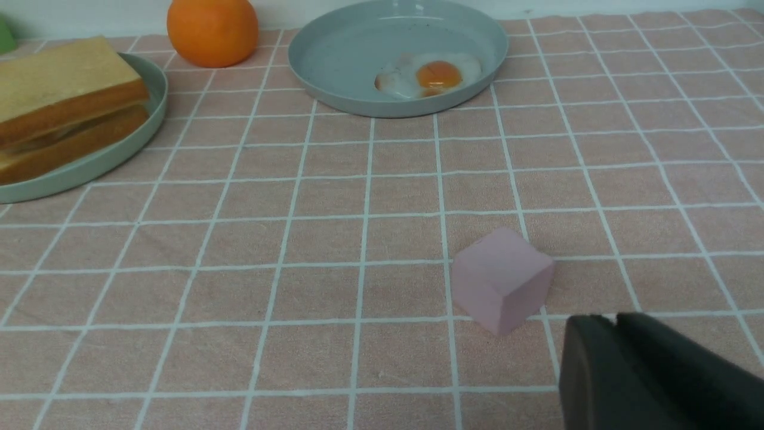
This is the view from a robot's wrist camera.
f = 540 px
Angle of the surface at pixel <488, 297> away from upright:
0°
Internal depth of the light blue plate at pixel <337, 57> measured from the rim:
15 millimetres
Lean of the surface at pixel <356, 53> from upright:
89°
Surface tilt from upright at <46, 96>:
86°
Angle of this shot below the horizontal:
43°
